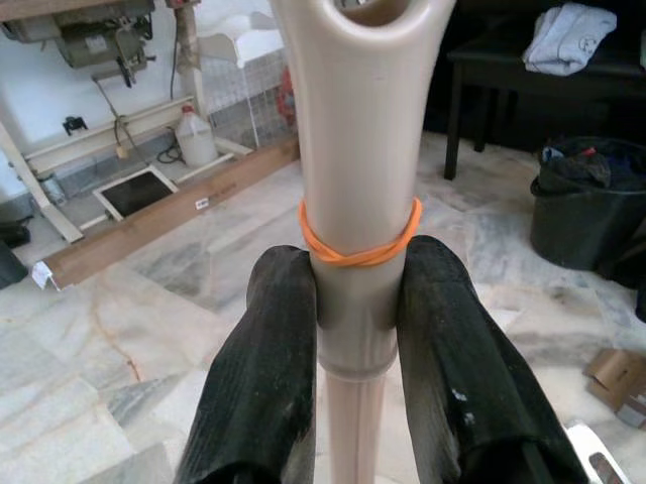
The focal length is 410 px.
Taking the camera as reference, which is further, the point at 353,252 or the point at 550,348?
the point at 550,348

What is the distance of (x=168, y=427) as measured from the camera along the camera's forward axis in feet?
2.875

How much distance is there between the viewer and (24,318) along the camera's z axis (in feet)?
3.818

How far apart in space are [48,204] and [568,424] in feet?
5.553

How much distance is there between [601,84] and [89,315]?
145.9 centimetres

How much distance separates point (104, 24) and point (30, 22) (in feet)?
0.919

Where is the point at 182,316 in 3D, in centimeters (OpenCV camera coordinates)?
(-39.1, 20.4, 110.7)

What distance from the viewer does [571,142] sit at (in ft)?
3.421

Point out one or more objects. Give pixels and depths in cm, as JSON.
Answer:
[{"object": "broom handle", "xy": [361, 180], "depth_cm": 6.8}]

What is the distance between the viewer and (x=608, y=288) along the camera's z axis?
1.017 metres

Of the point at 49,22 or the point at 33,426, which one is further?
the point at 49,22

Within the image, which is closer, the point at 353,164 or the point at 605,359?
the point at 353,164

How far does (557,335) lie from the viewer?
94.0 cm

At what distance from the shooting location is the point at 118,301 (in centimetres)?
117.5

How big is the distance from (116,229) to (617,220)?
54.59 inches

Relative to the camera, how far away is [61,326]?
1125 mm

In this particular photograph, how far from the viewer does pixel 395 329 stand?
0.097m

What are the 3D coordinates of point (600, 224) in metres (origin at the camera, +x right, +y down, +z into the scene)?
(0.639, -0.038, 0.961)
